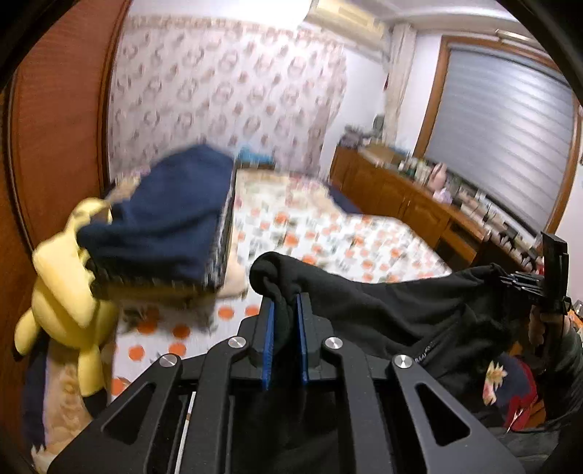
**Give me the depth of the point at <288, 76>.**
1.60 metres

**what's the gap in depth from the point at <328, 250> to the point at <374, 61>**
1.25 metres

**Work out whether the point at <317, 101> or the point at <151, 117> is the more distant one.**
the point at <317, 101>

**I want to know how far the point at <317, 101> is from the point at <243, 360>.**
2.25 metres

